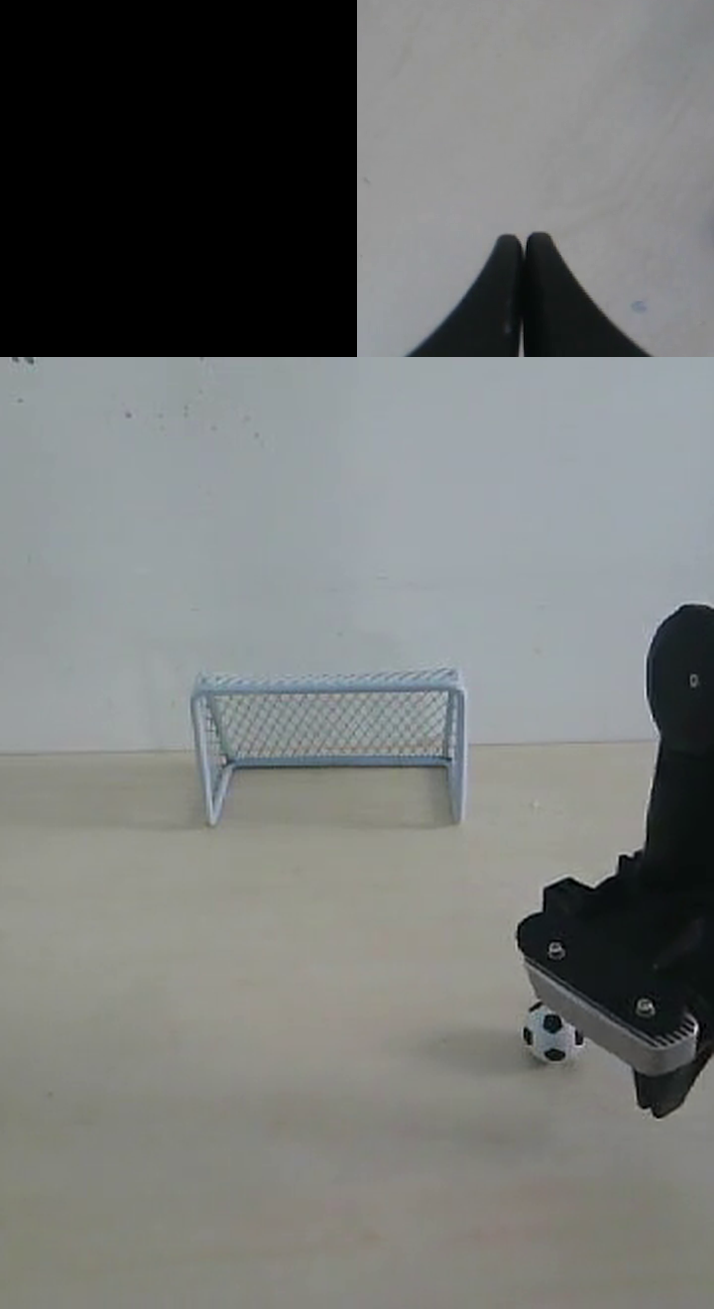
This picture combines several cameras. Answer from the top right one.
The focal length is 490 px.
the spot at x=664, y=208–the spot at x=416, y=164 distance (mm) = 76
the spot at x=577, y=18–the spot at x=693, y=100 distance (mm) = 40
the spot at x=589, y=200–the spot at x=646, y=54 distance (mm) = 46
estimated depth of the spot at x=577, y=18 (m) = 0.132
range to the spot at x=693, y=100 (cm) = 13.8
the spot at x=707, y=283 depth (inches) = 6.1
